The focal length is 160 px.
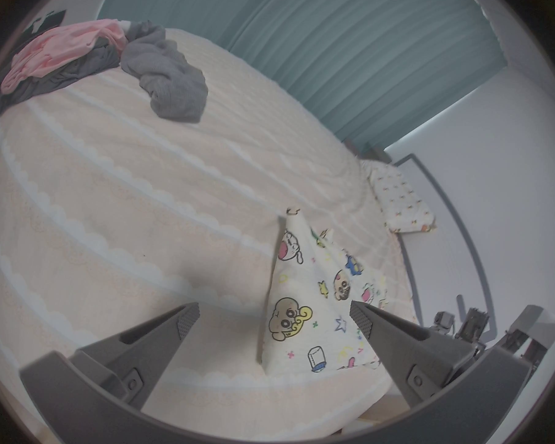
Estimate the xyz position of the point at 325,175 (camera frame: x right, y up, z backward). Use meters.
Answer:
(0.147, 0.146, -0.474)

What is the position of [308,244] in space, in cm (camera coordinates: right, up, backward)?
(4.2, -3.0, -20.9)

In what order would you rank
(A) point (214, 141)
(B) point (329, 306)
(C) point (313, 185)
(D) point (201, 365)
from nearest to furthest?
(D) point (201, 365)
(B) point (329, 306)
(A) point (214, 141)
(C) point (313, 185)

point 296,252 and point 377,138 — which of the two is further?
point 377,138

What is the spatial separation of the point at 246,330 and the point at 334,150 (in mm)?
857

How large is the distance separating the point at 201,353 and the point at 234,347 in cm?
3.2

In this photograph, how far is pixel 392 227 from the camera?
81.4 centimetres

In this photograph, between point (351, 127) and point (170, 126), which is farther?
point (351, 127)

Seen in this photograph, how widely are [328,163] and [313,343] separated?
1.936ft

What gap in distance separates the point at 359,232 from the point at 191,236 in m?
0.46

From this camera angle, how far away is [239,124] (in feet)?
1.02

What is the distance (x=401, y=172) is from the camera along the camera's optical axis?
1100 mm

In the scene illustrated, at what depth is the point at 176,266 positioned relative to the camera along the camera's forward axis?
0.13 m

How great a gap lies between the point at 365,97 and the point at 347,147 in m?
0.51

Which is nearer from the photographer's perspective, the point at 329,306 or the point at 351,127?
the point at 329,306

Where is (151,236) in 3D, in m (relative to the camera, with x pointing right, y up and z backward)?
(-0.120, -0.013, -0.126)

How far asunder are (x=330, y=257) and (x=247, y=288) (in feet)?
0.42

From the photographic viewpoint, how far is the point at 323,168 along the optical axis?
0.49 meters

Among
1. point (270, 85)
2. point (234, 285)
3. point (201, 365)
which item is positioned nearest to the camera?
point (201, 365)

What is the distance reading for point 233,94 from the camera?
0.37m

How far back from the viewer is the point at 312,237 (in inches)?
8.71

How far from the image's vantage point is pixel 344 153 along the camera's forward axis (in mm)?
928

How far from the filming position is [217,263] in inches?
6.20
